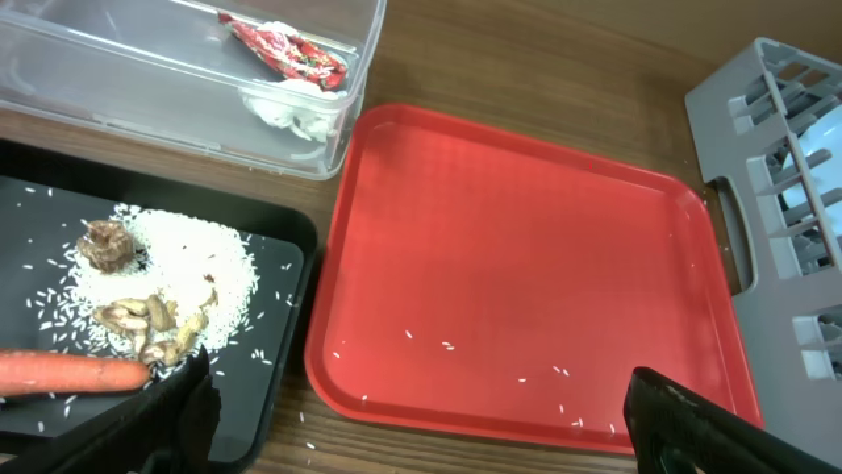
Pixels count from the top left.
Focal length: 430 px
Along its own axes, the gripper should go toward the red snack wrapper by 13 cm to the left and 5 cm up.
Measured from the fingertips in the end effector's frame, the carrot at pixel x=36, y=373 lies 23 cm to the left, 11 cm down and 12 cm forward.
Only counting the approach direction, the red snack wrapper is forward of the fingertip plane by 39 cm.
